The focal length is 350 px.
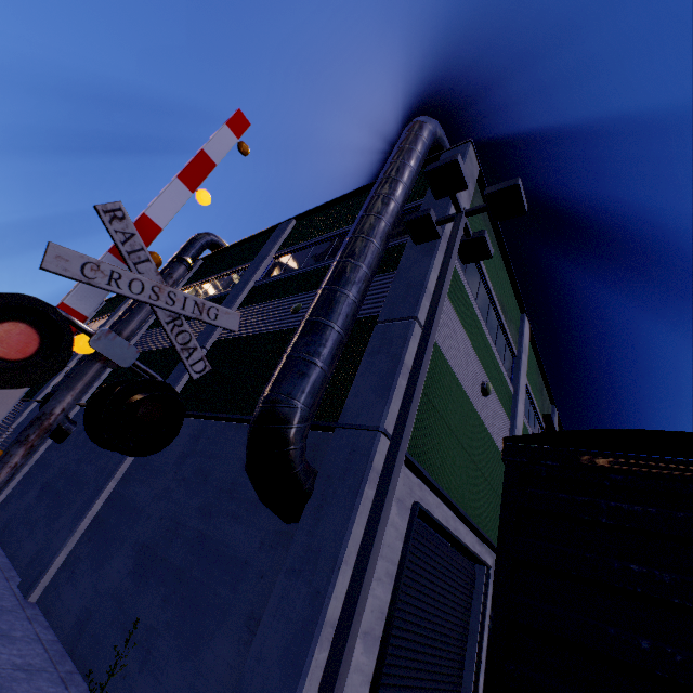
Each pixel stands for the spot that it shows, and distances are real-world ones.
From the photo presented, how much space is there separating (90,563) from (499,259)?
15.5 metres

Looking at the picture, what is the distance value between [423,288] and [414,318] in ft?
2.78

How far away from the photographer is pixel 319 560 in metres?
4.80

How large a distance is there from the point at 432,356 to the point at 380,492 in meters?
4.26

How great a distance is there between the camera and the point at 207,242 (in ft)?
63.9

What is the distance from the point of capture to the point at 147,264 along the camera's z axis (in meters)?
3.65

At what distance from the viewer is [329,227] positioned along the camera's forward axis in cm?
1319

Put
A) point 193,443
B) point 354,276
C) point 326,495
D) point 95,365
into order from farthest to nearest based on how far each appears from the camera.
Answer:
point 193,443 > point 354,276 > point 326,495 > point 95,365

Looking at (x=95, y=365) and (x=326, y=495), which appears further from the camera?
(x=326, y=495)

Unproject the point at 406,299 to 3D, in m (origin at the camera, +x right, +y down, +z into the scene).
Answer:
(1.30, -1.02, 7.49)

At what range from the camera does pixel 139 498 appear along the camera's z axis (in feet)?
27.9

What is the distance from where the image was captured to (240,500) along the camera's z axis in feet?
21.7

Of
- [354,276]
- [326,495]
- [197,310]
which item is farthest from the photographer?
[354,276]

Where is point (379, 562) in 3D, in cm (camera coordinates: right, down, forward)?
(54, 355, 570)

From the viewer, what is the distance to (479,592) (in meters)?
9.34

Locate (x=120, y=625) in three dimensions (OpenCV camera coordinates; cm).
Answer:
(-408, 504, 626)

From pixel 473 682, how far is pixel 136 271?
11.4 meters

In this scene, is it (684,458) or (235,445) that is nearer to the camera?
(684,458)

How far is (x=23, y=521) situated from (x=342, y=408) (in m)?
12.2

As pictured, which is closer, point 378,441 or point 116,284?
point 116,284

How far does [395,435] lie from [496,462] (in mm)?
8100

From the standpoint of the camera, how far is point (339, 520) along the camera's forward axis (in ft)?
16.5

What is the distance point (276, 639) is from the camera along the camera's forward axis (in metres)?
4.44
